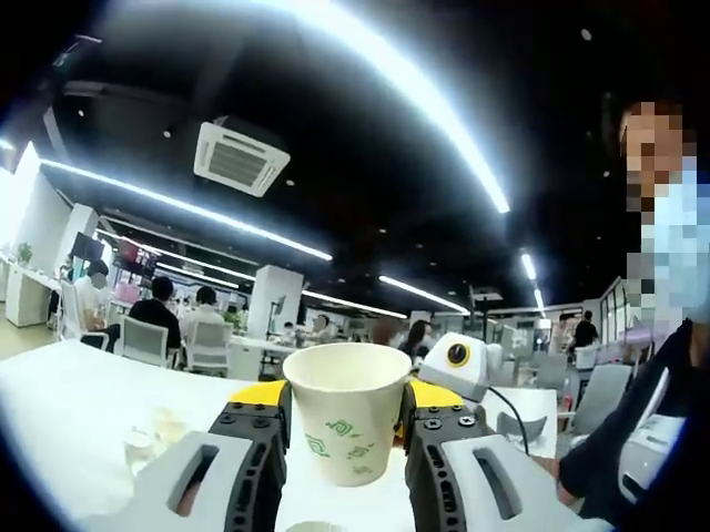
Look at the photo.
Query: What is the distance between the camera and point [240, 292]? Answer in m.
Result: 5.19 m
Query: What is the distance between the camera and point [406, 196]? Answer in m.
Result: 2.58 m
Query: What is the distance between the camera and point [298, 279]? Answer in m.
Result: 5.28 m
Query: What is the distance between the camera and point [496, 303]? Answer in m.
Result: 5.19 m
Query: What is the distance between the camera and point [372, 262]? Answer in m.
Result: 4.50 m
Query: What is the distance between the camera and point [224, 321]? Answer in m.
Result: 2.16 m
